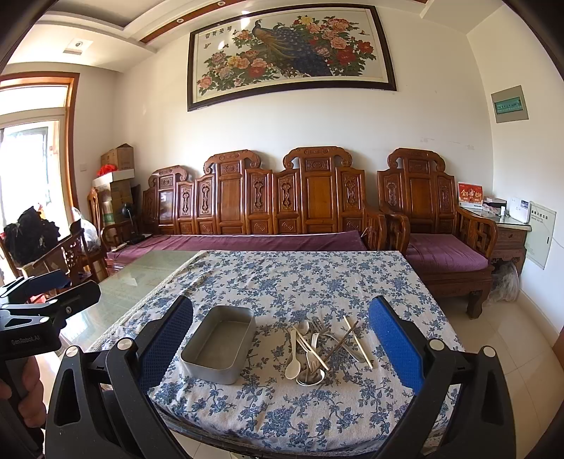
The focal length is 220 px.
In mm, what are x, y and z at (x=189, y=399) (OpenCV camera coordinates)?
(-179, 316, 312)

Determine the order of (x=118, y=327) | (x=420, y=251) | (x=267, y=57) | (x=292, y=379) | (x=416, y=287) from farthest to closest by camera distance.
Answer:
(x=267, y=57) → (x=420, y=251) → (x=416, y=287) → (x=118, y=327) → (x=292, y=379)

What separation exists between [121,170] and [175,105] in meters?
0.882

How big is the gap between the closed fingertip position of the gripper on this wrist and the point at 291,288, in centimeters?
59.8

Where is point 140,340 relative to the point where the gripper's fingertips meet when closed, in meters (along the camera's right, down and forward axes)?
(-0.061, 0.007, -0.058)

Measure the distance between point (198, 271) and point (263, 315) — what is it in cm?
41.9

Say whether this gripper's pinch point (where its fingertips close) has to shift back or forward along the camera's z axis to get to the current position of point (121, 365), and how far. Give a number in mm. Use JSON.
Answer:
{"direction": "back", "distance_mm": 77}

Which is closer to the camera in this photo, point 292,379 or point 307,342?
point 292,379

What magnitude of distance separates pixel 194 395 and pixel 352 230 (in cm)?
146.1

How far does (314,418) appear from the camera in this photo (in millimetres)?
276

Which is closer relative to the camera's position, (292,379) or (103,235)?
(292,379)

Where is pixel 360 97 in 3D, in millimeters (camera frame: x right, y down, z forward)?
(624, -1097, 1351)

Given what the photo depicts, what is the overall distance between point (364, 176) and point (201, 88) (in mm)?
1623

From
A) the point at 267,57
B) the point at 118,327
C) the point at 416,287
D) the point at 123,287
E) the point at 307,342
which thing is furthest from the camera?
the point at 267,57

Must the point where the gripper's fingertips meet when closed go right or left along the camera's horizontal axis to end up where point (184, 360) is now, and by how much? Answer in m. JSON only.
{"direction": "left", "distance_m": 0.203}

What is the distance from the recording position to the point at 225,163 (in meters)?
1.699

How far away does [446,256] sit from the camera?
963 millimetres

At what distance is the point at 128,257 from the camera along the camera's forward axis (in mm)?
1399

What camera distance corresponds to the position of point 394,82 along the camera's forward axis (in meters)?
1.222

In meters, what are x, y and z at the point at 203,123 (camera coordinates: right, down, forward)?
(-0.686, -1.025, 1.662)

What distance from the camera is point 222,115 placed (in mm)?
1611

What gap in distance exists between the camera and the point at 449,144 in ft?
4.170

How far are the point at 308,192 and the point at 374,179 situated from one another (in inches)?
21.21

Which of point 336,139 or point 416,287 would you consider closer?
point 416,287

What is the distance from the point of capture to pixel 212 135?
1685mm

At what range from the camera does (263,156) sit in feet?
5.456

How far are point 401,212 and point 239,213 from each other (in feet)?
4.137
